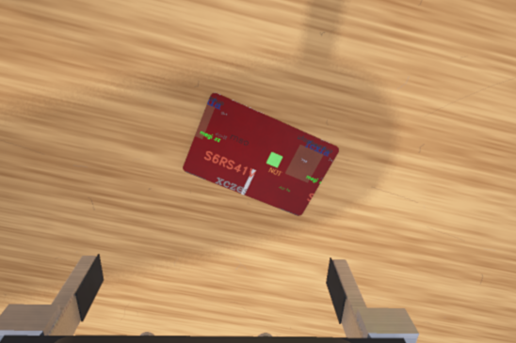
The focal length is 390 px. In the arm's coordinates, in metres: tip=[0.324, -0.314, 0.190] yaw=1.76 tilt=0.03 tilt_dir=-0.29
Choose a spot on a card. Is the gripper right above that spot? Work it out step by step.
Card: at (258, 155)
Going straight down, the gripper lands at: (225, 178)
Error right in the image ≈ 0.020 m
Error up in the image ≈ 0.015 m
Image right, in the arm's axes = (cos(yaw), sin(yaw)) = (cos(1.76), sin(1.76)) = (-0.188, 0.982)
Image up, in the arm's axes = (-sin(yaw), cos(yaw)) = (-0.982, -0.188)
Move = error right * image right + error up * image up = 0.020 * (-0.188, 0.982) + 0.015 * (-0.982, -0.188) = (-0.018, 0.017) m
New position = tip + move = (0.324, -0.314) + (-0.018, 0.017) = (0.306, -0.297) m
Distance to move = sqrt((-0.018)^2 + 0.017^2) = 0.025 m
Lined up (within 0.02 m)? 0.025 >= 0.02, so no
